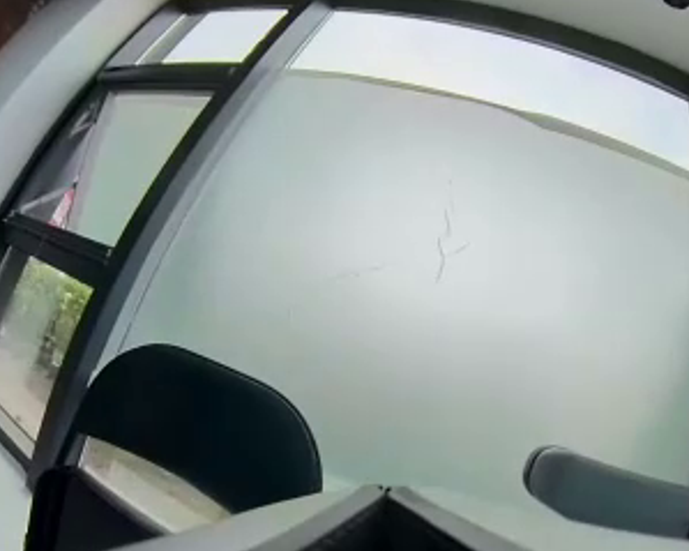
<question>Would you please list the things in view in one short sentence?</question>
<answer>In view are a large frosted window with dark frames, smaller window panes on the left, two dark chair backs, some greenery outside and a dark angular edge at the bottom.</answer>
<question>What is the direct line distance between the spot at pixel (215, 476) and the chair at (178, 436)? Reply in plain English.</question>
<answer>Between the spot at pixel (215, 476) and the chair at (178, 436), the distance is 8.3 cm.</answer>
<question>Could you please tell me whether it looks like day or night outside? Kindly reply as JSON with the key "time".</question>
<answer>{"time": "day"}</answer>
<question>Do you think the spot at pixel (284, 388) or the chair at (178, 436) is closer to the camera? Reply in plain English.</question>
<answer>Out of the spot at pixel (284, 388) and the chair at (178, 436), closest to the camera is the chair at (178, 436).</answer>
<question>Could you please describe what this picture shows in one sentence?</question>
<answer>The picture shows a tilted, wide-angle indoor view of a large frosted window with thin dark crack-like lines on it, with dark chair backs in front and some plants visible through a pane on the left.</answer>
